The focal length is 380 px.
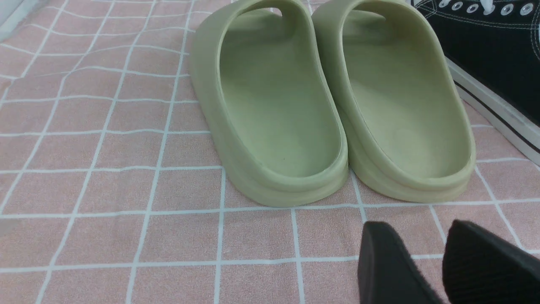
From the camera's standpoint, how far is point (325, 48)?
1.014 feet

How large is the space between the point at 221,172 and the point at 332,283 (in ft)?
0.363

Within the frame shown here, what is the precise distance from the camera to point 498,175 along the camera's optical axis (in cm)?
28.6

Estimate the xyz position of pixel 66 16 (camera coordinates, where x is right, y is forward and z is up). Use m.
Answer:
(-0.232, 0.431, 0.158)

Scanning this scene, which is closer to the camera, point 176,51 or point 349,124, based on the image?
point 349,124

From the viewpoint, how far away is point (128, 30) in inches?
16.40

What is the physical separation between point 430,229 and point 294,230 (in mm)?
90

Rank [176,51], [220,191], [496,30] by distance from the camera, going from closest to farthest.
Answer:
1. [220,191]
2. [496,30]
3. [176,51]

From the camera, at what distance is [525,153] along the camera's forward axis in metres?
0.302

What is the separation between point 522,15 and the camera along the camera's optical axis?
299 millimetres

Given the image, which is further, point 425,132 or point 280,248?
point 425,132

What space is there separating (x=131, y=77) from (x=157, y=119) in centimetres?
6.7

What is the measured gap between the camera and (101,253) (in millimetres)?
231

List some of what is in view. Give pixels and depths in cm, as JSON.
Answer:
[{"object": "green slides", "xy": [274, 118], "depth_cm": 29.8}]

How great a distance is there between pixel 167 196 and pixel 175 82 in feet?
0.433

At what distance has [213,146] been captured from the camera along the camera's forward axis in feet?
0.976

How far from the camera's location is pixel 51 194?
0.259 m

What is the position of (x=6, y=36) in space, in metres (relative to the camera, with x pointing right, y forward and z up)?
(-0.277, 0.398, 0.126)
